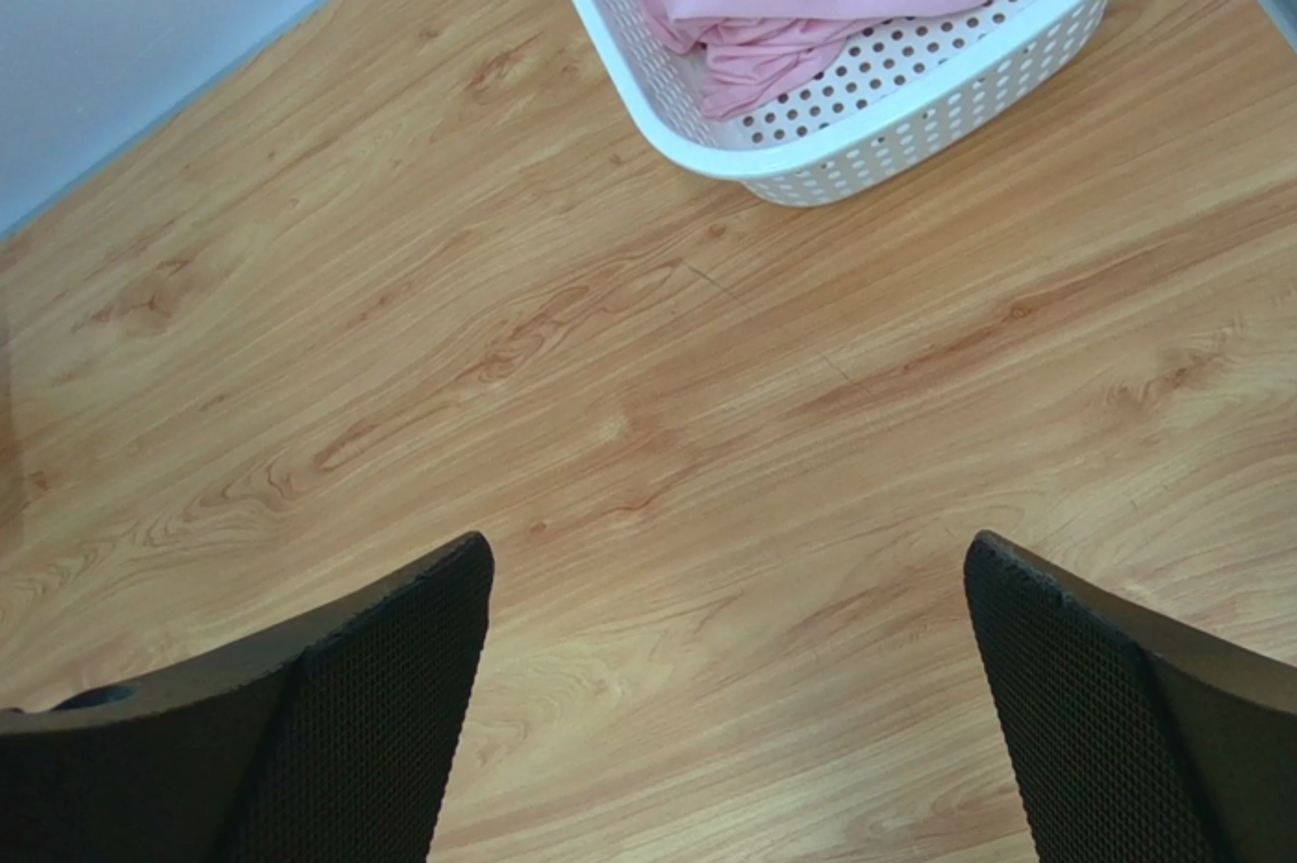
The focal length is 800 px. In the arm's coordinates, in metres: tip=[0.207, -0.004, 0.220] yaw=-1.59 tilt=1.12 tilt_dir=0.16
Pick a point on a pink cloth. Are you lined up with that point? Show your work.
Pink cloth: pixel (775, 47)
Going straight down, the gripper lands at: (914, 576)
Error right in the image ≈ -0.052 m
Error up in the image ≈ 0.261 m
Image right, in the arm's axes = (cos(yaw), sin(yaw)) = (cos(-1.59), sin(-1.59)) = (-0.019, -1.000)
Image up, in the arm's axes = (-sin(yaw), cos(yaw)) = (1.000, -0.019)
Move = error right × image right + error up × image up = -0.052 × (-0.019, -1.000) + 0.261 × (1.000, -0.019) = (0.262, 0.047) m
Goal = tip + move = (0.207, -0.004) + (0.262, 0.047) = (0.469, 0.043) m
Length of the move = √(0.262² + 0.047²) = 0.266 m
Lined up (within 0.02 m)? 0.266 ≥ 0.02, so no
